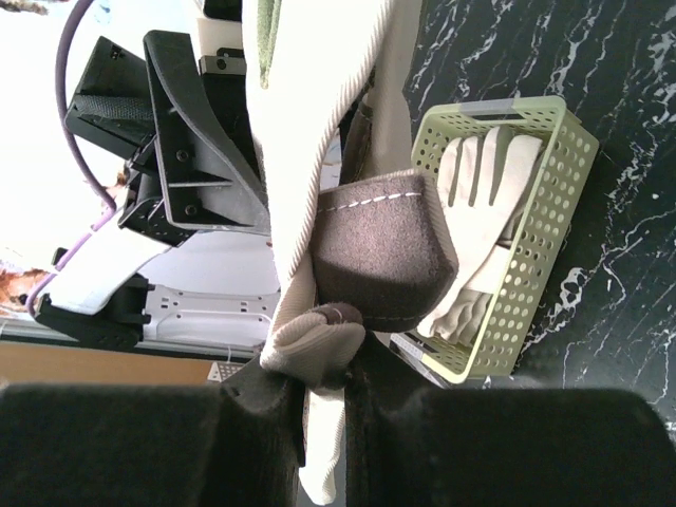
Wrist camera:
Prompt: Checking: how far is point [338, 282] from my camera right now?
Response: About 11.0 centimeters

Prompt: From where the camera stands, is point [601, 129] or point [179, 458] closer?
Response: Point [179, 458]

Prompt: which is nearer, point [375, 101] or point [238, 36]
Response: Point [375, 101]

